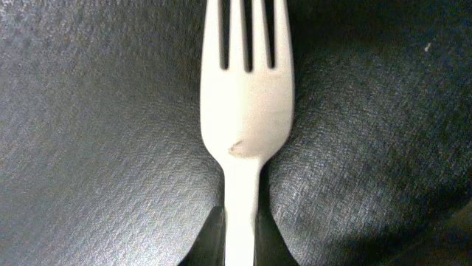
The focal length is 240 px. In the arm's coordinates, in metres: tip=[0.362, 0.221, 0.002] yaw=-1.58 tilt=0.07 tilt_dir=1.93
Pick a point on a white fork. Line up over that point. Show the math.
White fork: pixel (246, 98)
Spot straight below the gripper: (233, 220)
Error right in the image ≈ 0.004 m
Error up in the image ≈ 0.051 m
Image right, in the arm's axes = (cos(yaw), sin(yaw)) = (cos(-1.58), sin(-1.58)) = (-0.009, -1.000)
Image up, in the arm's axes = (-sin(yaw), cos(yaw)) = (1.000, -0.009)
Move = error right × image right + error up × image up = 0.004 × (-0.009, -1.000) + 0.051 × (1.000, -0.009) = (0.051, -0.004) m
Goal = tip + move = (0.362, 0.221) + (0.051, -0.004) = (0.413, 0.217) m
Distance to move = √(0.051² + (-0.004)²) = 0.051 m
Lined up already (within 0.02 m)? 0.051 ≥ 0.02, so no
